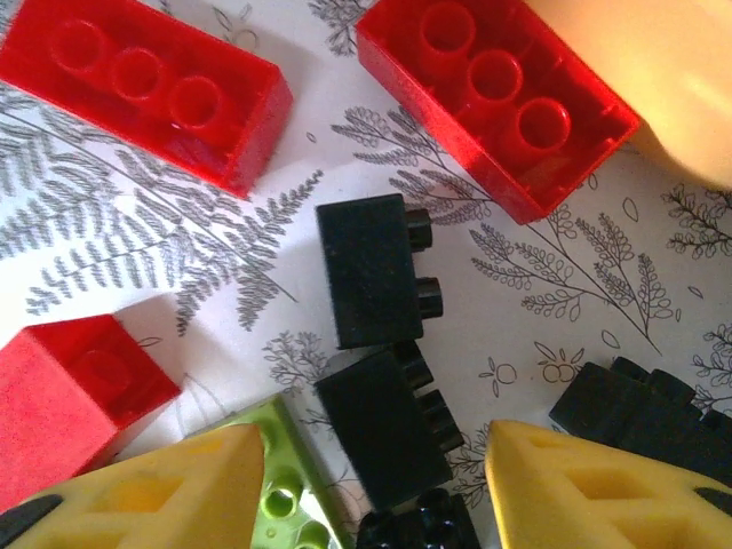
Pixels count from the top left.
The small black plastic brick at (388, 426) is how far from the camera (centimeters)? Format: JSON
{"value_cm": 9.5}
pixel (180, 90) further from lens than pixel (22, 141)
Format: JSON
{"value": false}
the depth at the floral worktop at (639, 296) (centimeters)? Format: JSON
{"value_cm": 12.4}
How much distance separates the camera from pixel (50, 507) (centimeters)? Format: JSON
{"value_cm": 6.0}
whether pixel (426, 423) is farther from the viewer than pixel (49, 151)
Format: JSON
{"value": false}
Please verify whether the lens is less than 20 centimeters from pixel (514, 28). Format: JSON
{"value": true}
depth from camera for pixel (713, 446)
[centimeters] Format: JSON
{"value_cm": 9.3}
